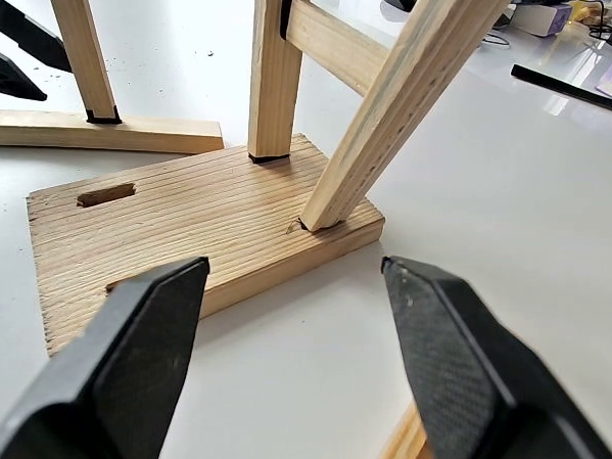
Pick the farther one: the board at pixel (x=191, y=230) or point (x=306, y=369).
board at pixel (x=191, y=230)
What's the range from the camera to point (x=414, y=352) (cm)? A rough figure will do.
8
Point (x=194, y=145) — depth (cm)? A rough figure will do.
30
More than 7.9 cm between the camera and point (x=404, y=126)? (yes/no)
Yes.
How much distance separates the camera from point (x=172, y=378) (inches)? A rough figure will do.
3
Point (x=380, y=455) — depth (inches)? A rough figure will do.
6
